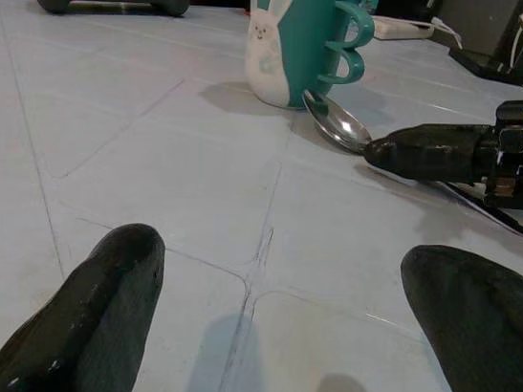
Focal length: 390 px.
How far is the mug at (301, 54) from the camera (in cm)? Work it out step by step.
Actual span ≈ 8.7 cm
Opposite edges: (246, 54), (359, 54)
Span in pixels = 359 − 246 = 113 px
Distance = focal length × actual span / span in pixels = 390 × 8.7 / 113 = 30.0 cm
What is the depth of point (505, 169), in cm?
20.9
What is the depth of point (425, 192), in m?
0.243
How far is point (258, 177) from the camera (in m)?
0.227
